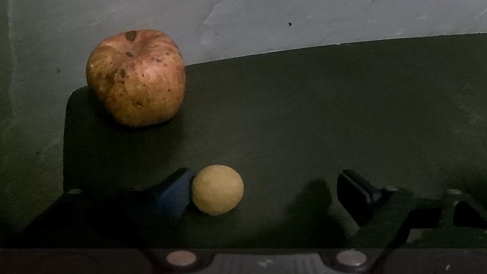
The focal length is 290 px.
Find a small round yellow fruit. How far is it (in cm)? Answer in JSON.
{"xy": [217, 189], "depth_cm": 12.6}
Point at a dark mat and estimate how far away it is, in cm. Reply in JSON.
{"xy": [342, 114], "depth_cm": 19.1}
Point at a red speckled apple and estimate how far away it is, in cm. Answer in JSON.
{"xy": [136, 78], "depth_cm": 13.3}
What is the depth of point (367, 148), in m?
0.17
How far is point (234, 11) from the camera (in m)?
0.24
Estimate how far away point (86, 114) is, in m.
0.16
